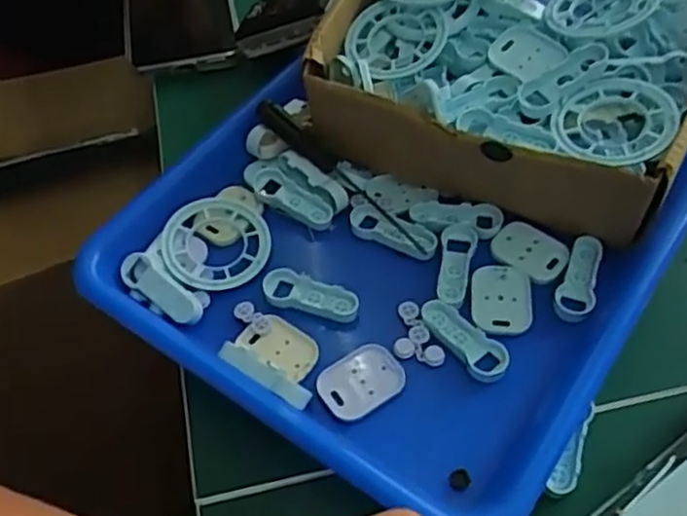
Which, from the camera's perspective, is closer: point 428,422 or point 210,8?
point 428,422

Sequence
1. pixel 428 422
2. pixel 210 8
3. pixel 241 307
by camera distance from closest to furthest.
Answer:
pixel 428 422
pixel 241 307
pixel 210 8

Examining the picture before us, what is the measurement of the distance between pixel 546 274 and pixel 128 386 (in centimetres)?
26.8

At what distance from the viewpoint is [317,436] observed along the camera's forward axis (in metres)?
0.322

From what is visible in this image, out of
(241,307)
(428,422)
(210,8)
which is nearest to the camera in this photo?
(428,422)

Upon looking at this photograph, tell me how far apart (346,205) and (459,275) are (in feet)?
0.246

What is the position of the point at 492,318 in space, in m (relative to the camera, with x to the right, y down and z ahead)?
(0.075, 0.030, 0.364)

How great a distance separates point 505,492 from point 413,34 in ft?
0.804

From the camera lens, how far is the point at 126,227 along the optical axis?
38.5 centimetres

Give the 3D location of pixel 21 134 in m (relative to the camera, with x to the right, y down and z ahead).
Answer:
(-0.339, -0.130, 0.765)

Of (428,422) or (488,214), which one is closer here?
(428,422)

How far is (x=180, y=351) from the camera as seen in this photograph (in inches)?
13.51

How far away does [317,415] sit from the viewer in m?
0.333

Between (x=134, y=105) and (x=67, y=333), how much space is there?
0.324 metres

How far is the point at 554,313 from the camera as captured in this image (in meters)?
0.363

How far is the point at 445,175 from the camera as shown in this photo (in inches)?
15.53

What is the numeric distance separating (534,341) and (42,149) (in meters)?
0.590

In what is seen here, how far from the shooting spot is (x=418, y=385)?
1.142 feet

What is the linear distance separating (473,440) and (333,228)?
0.143 meters

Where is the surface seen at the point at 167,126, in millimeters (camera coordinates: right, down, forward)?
(-126, -95, 521)

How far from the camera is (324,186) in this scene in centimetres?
40.2

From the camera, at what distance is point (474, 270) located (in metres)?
0.378
